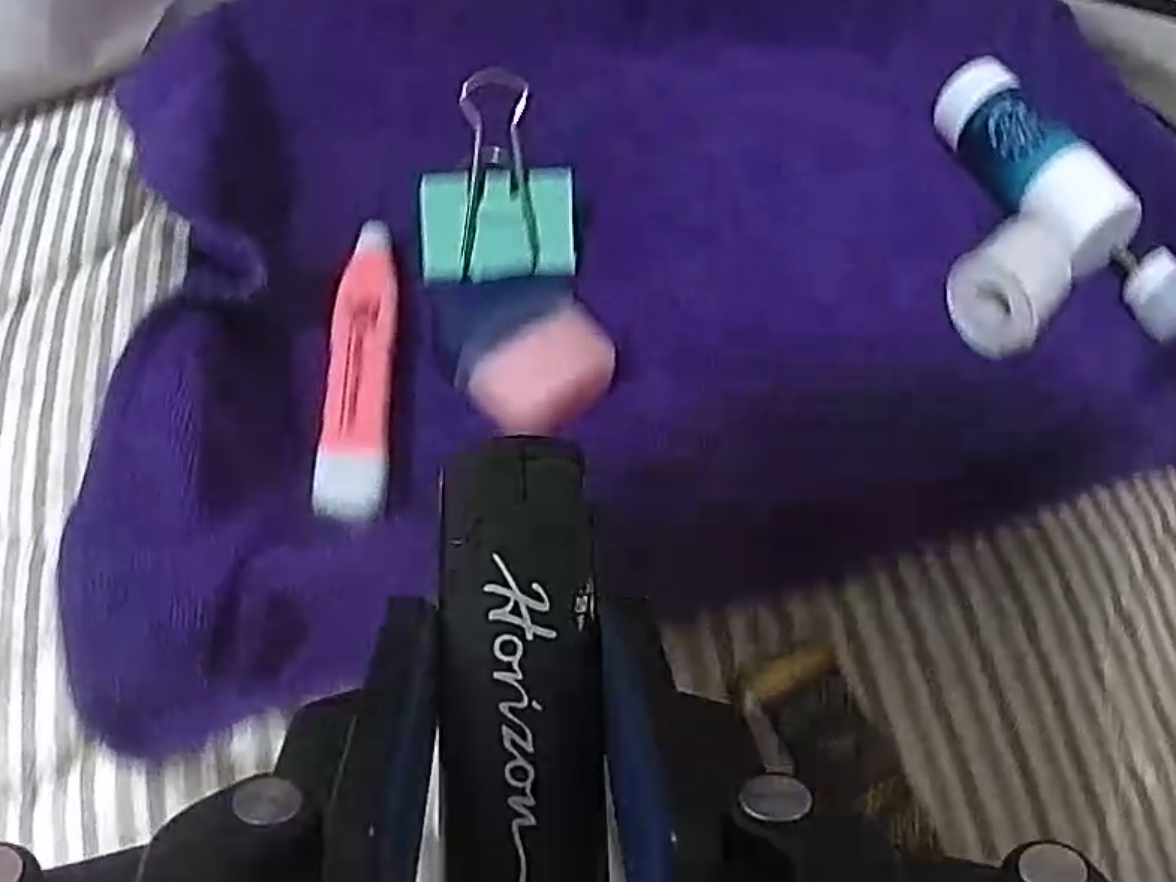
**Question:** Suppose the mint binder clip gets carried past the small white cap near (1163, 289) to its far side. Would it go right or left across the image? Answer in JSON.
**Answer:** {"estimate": "right"}

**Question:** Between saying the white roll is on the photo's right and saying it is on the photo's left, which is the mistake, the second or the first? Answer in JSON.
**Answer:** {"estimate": "the second"}

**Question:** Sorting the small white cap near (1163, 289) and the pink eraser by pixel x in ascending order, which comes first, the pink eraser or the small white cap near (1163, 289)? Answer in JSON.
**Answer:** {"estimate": "the pink eraser"}

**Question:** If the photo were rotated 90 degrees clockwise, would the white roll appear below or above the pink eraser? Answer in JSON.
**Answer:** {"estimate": "below"}

